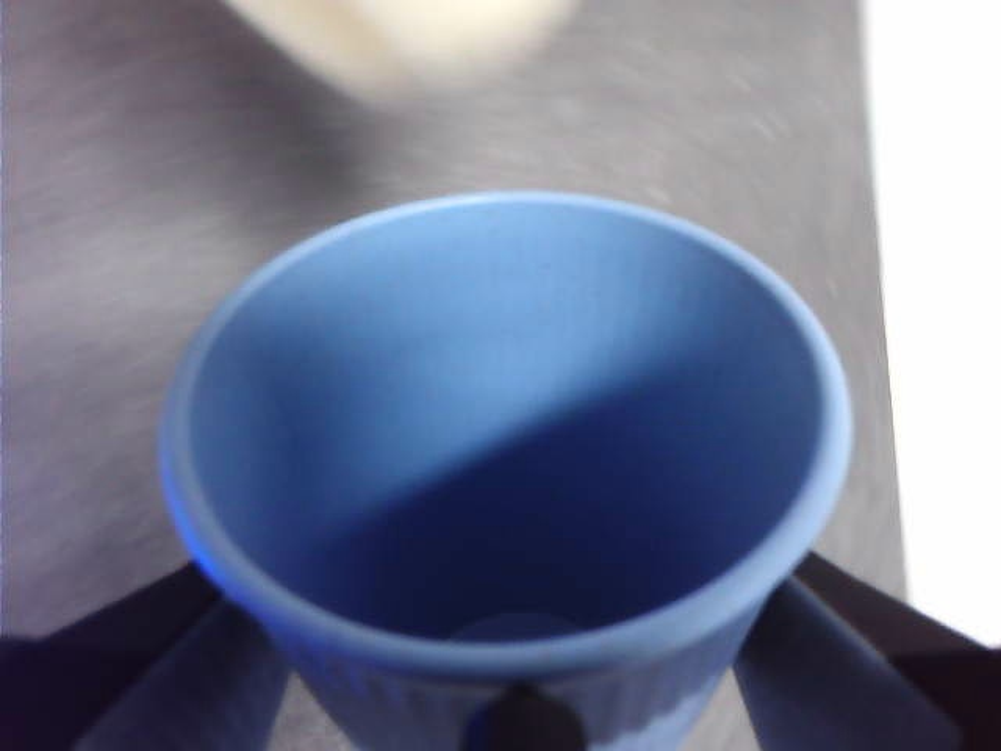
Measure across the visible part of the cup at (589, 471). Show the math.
Actual span ~ 6.8 cm
Endpoints: (161, 471), (843, 471)
Span in the image = 843 - 161 = 682 px
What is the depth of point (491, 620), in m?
0.155
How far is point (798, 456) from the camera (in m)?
0.081
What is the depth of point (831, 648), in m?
0.087
